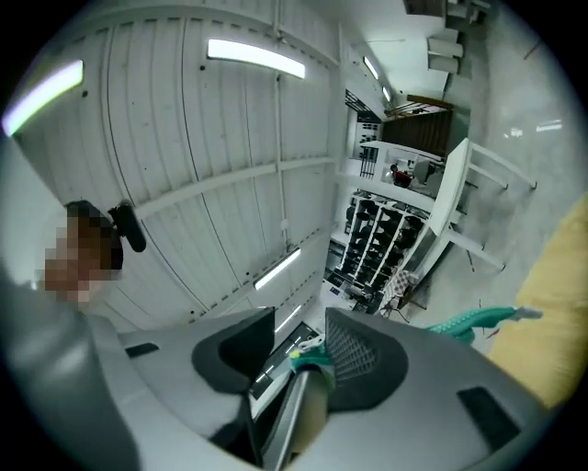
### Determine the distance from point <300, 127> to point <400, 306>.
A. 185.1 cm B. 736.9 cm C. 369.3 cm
C.

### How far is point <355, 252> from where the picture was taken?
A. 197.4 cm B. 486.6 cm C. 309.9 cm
C.

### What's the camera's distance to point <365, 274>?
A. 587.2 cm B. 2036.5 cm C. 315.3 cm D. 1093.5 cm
C.

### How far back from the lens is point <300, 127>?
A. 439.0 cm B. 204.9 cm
B.

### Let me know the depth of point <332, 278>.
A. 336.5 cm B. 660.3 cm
B.

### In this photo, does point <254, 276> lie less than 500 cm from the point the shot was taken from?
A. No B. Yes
B.

